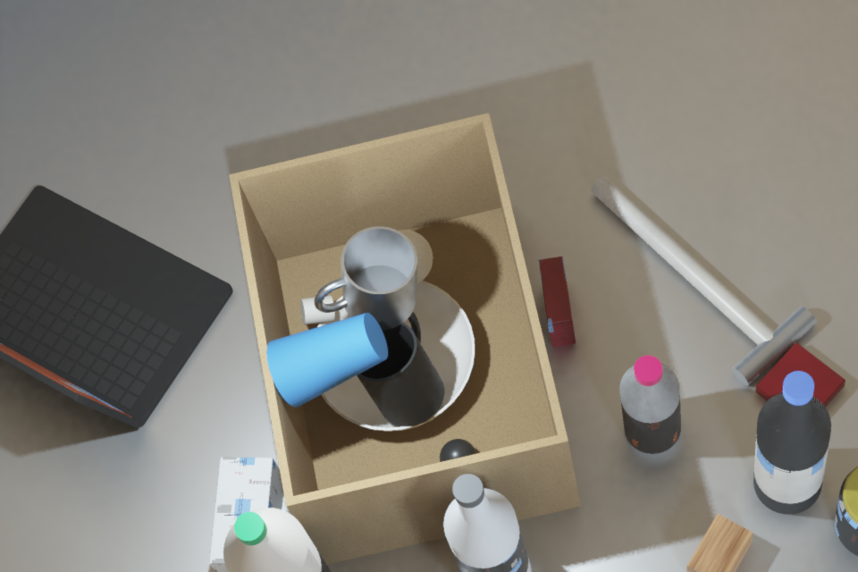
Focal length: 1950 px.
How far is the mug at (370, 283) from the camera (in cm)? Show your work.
True size ≈ 9.9 cm
Endpoints: (361, 314), (387, 227)
Size in the image = √((387 - 361)² + (314 - 227)²) = 91 px
Distance = focal length × true size / size in the image = 1950 × 9.9 / 91 = 212.1 cm
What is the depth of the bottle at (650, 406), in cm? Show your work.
True size ≈ 6.2 cm
Endpoints: (622, 410), (679, 403)
Size in the image = √((679 - 622)² + (410 - 403)²) = 57 px
Distance = focal length × true size / size in the image = 1950 × 6.2 / 57 = 212.1 cm
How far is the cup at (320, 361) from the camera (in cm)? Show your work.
True size ≈ 12.7 cm
Endpoints: (272, 378), (385, 340)
Size in the image = √((385 - 272)² + (378 - 340)²) = 119 px
Distance = focal length × true size / size in the image = 1950 × 12.7 / 119 = 208.1 cm
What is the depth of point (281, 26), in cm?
252.8
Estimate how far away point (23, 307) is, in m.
2.394
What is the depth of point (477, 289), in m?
2.335
